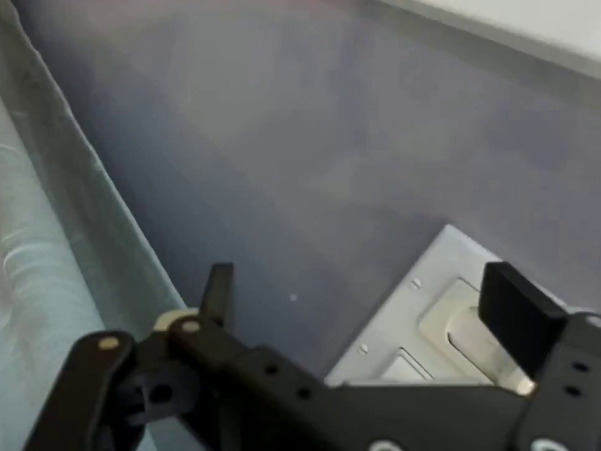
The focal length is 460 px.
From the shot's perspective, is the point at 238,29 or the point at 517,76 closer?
the point at 517,76

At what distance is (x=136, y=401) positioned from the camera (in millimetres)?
108

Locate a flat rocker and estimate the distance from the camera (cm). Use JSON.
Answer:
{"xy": [404, 368], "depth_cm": 23.8}

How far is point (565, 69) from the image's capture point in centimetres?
22.7

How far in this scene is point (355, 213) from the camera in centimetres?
28.4

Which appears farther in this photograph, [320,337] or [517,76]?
[320,337]

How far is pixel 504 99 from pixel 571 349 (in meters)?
0.17

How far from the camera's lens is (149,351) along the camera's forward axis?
111mm

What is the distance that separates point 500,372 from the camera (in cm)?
21.1

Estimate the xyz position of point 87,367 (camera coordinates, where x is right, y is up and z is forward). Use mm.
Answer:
(-46, -31, 96)

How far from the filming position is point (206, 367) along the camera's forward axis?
9.7cm

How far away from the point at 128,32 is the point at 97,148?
135 mm

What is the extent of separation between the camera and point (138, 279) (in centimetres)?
32.7

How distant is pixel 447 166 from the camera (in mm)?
254

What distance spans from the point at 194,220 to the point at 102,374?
290mm

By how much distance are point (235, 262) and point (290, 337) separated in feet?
0.25

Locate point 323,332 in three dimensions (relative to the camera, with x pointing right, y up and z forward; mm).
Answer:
(14, -66, 282)

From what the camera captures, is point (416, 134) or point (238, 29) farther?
point (238, 29)
